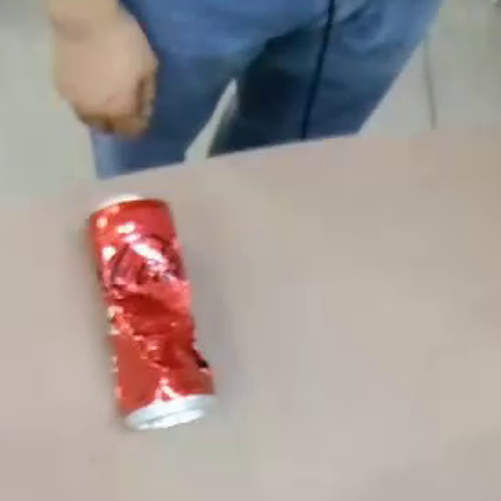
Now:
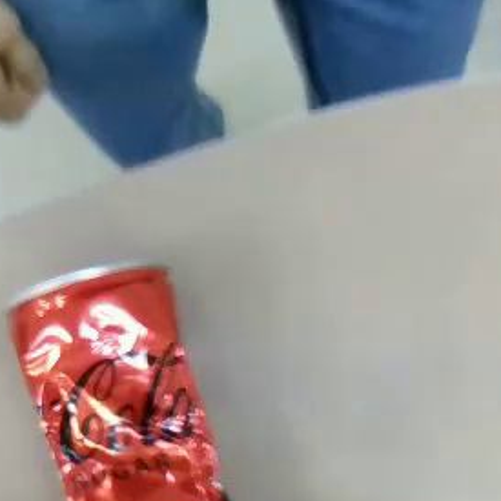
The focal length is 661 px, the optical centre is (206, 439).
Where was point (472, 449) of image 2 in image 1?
[324, 327]
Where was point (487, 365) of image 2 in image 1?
[332, 284]
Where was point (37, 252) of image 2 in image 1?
[92, 206]
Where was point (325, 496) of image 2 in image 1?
[239, 342]
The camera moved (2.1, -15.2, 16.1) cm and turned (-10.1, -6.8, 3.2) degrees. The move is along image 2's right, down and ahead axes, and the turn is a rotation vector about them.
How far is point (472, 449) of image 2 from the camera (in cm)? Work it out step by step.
Same point in image 1: (324, 327)
Lens distortion: too large to triangulate
Depth by eye ≈ 22.5 cm
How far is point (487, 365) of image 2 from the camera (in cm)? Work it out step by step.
Same point in image 1: (332, 284)
Lens distortion: too large to triangulate
Depth by eye ≈ 22.4 cm
